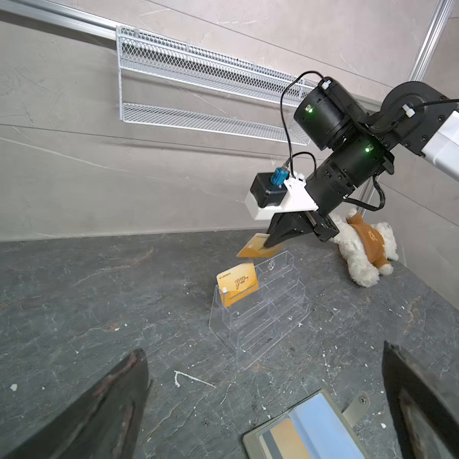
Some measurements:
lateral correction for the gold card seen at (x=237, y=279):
56 mm to the left
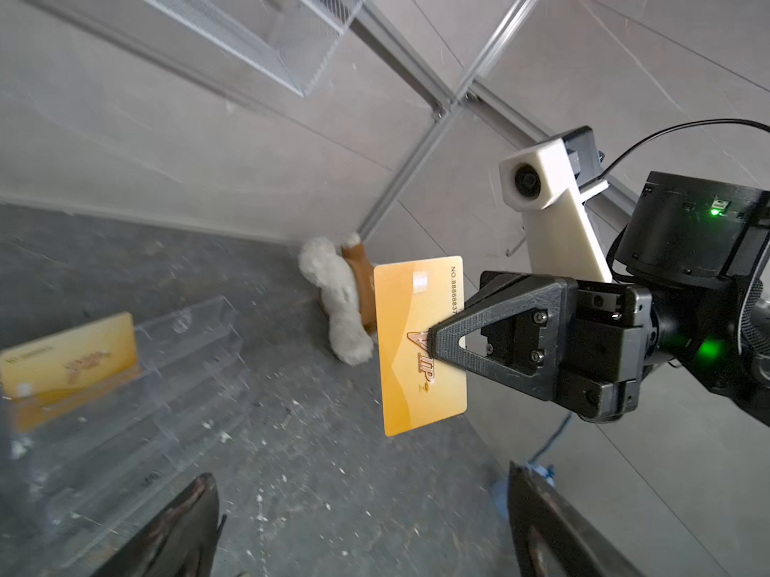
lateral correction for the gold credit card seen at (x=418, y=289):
28 mm to the right
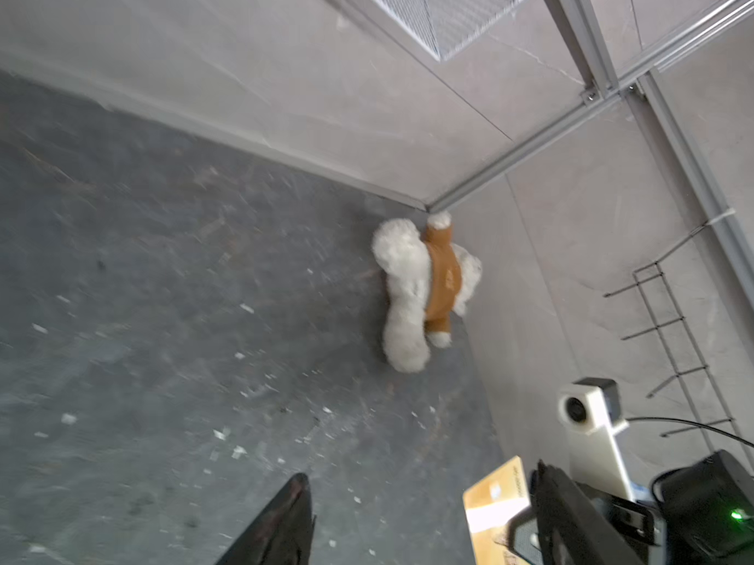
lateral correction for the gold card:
38 mm to the right
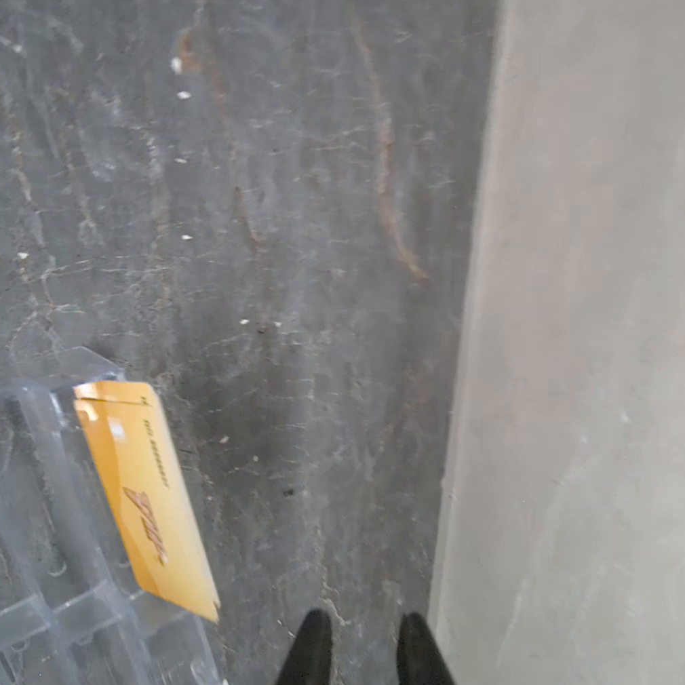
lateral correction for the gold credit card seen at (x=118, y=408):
90 mm to the left
